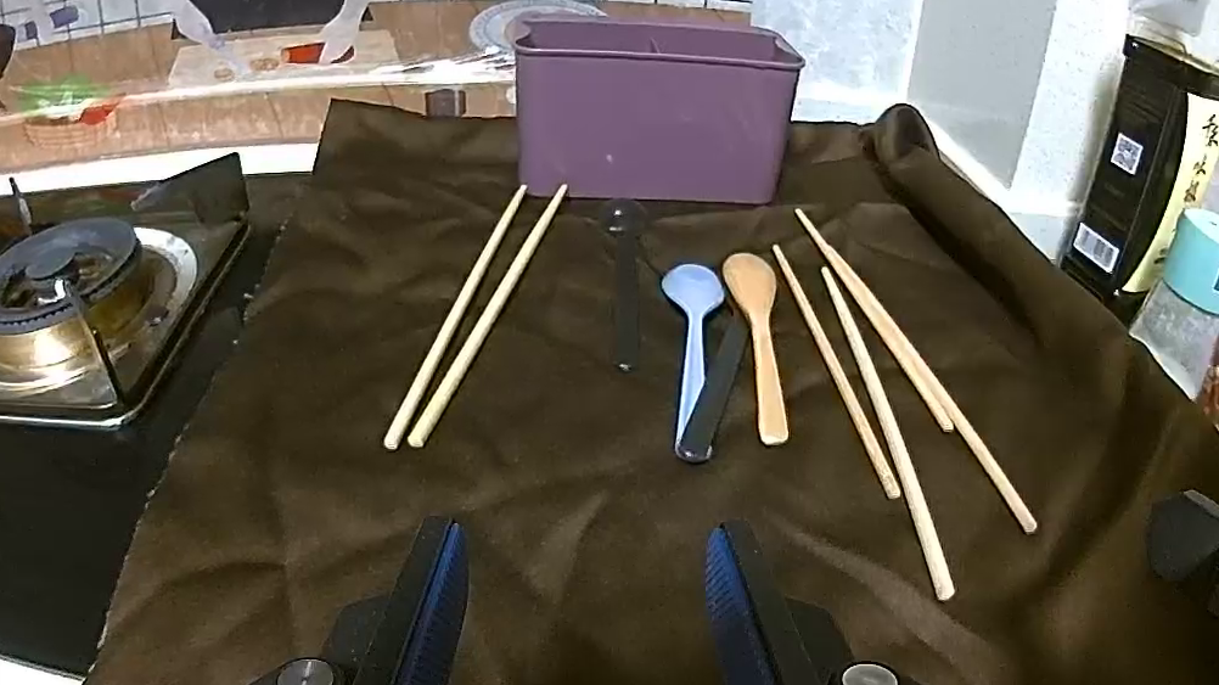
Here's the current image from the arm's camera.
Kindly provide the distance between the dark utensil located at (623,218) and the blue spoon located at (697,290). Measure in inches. The distance of the dark utensil located at (623,218) from the blue spoon located at (697,290) is about 3.8 inches.
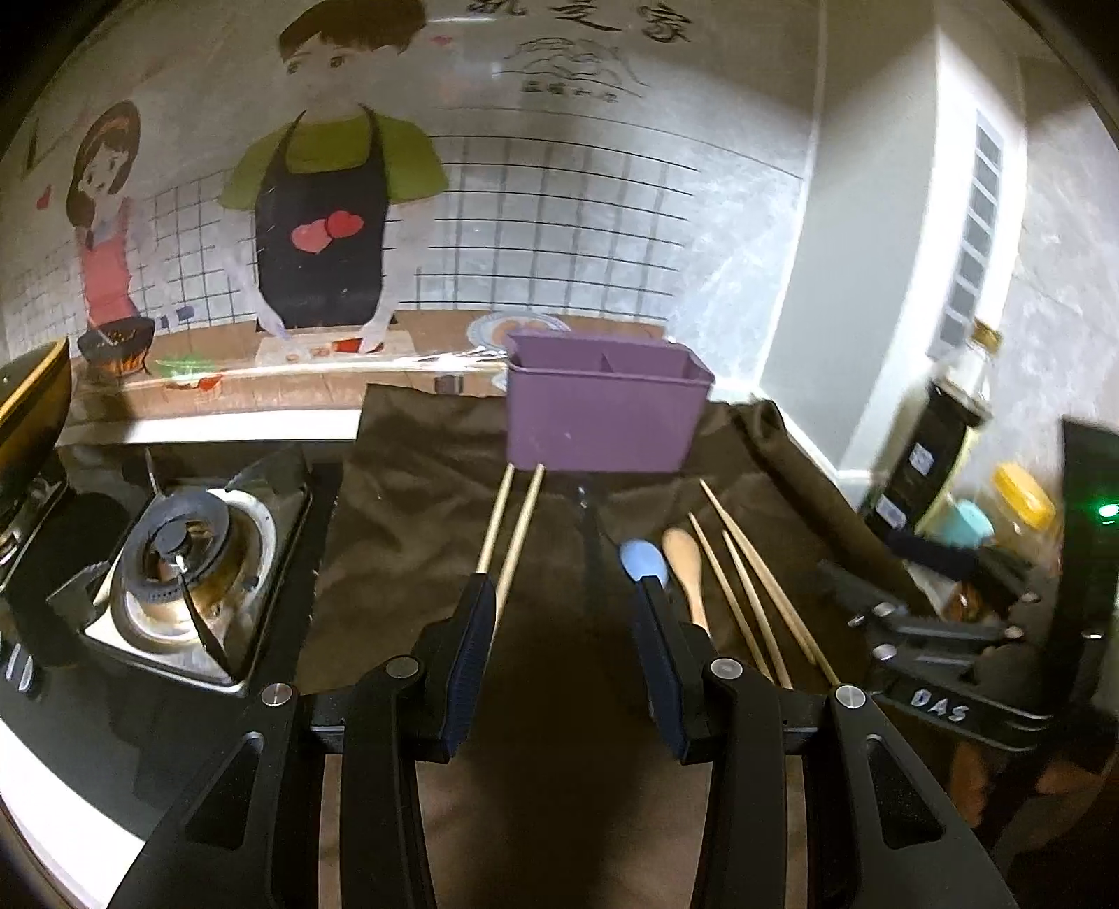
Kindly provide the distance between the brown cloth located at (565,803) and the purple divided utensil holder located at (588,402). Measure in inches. The distance of the brown cloth located at (565,803) from the purple divided utensil holder located at (588,402) is about 11.8 inches.
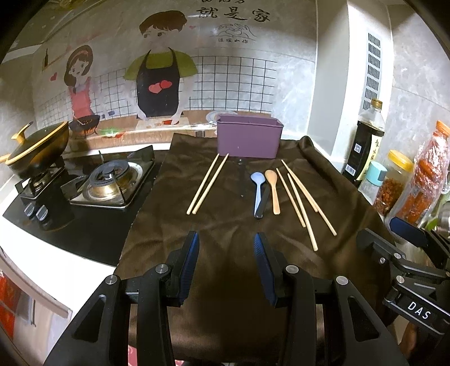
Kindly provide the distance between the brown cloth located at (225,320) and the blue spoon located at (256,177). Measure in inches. The distance of the brown cloth located at (225,320) from the blue spoon located at (256,177) is about 12.0 inches.
